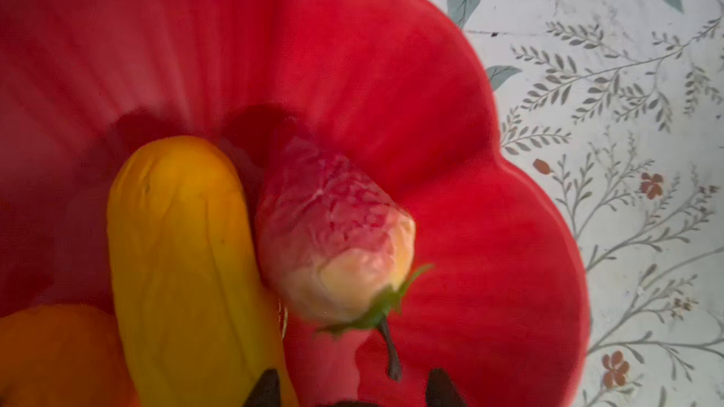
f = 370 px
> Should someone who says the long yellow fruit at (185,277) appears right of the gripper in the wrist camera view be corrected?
yes
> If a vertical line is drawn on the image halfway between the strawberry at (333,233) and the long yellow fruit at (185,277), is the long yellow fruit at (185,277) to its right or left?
left
